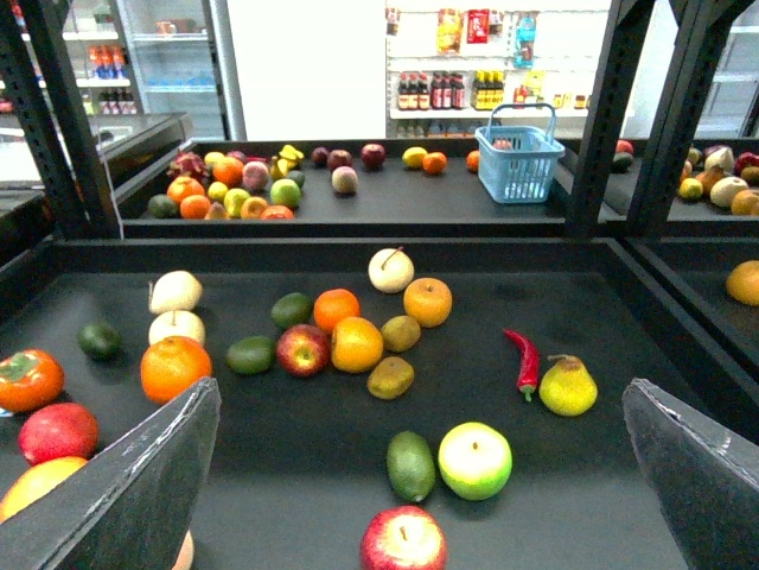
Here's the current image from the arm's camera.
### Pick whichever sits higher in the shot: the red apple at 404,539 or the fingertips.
the fingertips

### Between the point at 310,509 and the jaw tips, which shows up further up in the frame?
the jaw tips

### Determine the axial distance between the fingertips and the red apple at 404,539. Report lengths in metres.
0.188 metres

